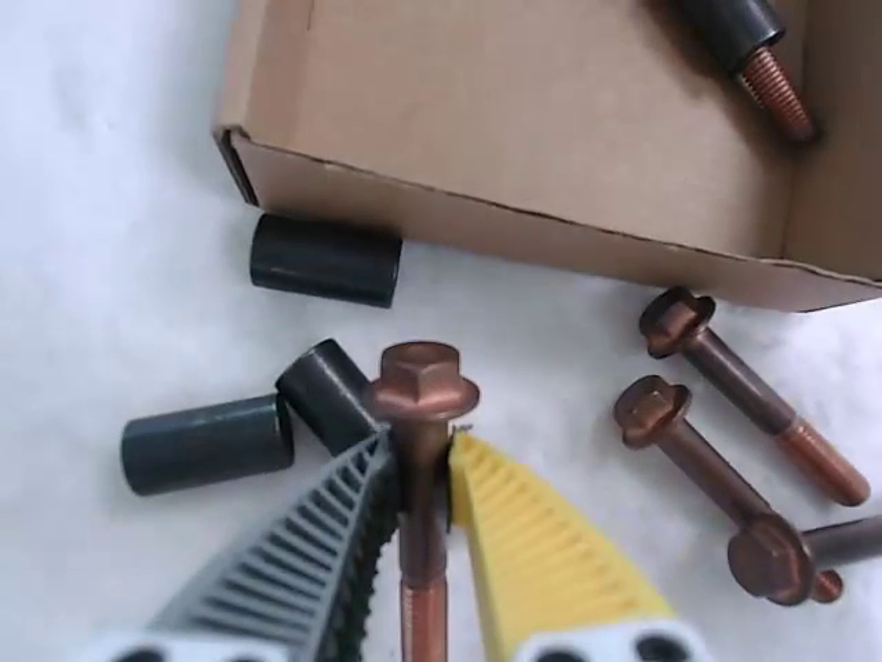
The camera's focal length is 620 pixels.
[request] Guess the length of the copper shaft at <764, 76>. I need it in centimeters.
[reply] close to 2.8 centimetres
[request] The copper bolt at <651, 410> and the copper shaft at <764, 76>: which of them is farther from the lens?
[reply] The copper shaft, it's more distant.
